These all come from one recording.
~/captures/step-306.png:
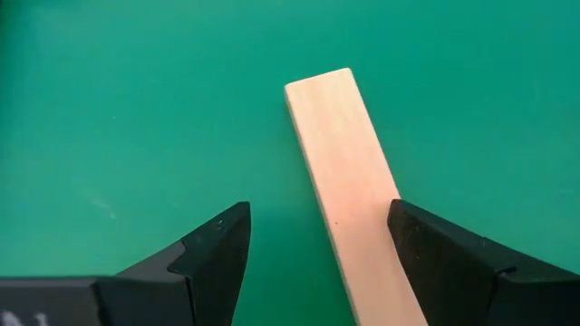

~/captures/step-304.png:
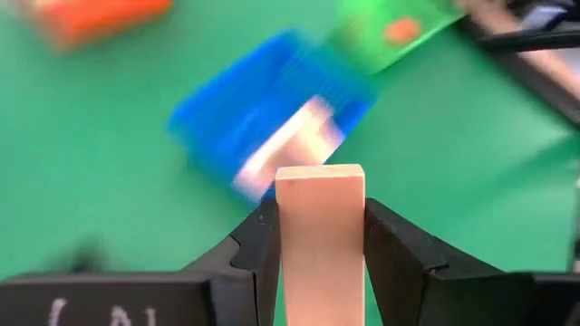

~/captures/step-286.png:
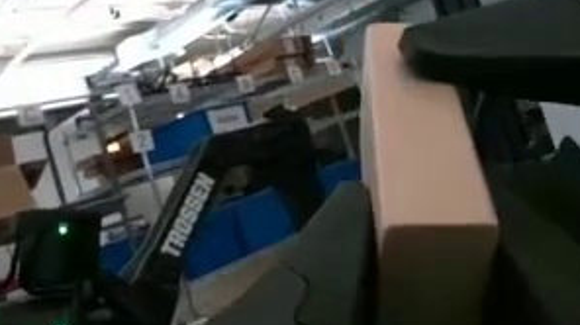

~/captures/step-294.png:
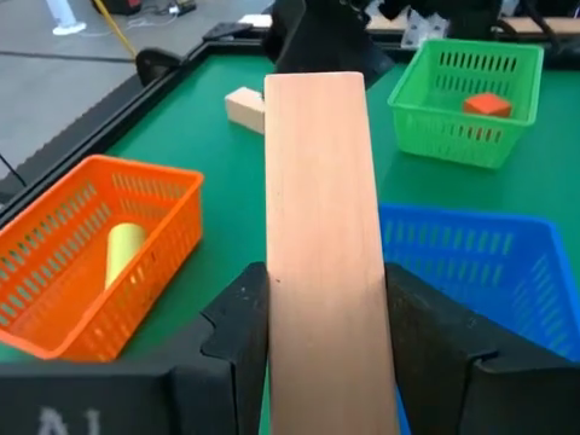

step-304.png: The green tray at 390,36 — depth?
35.2 cm
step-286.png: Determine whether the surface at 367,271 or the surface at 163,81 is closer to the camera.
The surface at 367,271
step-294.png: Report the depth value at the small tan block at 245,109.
41.5 cm
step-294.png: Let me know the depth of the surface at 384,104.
43.8 cm
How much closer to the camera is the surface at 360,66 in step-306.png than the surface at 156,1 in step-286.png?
483.9 cm
